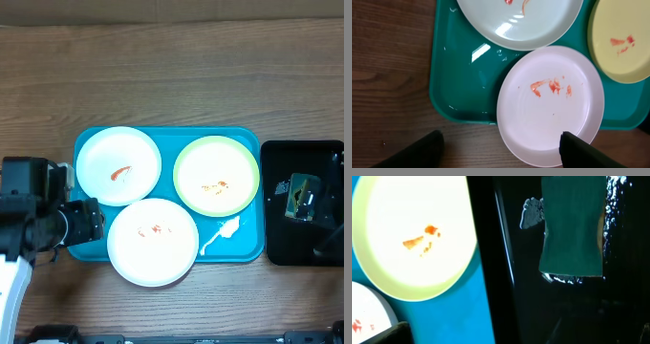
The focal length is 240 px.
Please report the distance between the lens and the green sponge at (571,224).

The camera sees the green sponge at (571,224) at a depth of 20.1 cm.

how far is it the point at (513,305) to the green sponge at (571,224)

distance from the point at (513,305) to the green sponge at (571,224) is roughly 10.7 cm

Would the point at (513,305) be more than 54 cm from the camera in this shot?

No.

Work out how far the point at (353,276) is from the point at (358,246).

The straight-line distance between the point at (353,276) and the point at (358,246) is 5.6 cm.

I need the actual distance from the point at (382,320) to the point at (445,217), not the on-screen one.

The segment joining the point at (382,320) and the point at (445,217) has a length of 16.2 cm.

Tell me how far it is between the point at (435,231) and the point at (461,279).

The distance from the point at (435,231) to the point at (461,279) is 6.5 cm.

